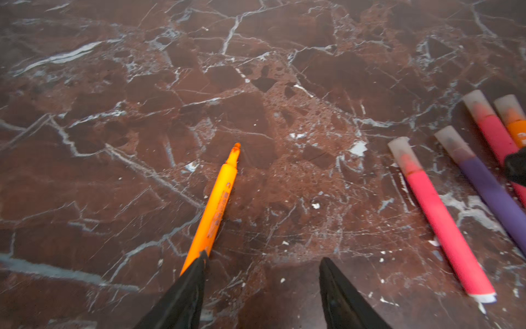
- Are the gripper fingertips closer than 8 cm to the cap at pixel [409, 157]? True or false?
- false
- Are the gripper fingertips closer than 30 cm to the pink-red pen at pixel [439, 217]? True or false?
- true
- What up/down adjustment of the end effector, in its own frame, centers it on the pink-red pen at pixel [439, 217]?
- down by 2.2 cm
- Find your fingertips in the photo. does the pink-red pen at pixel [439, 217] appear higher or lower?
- higher
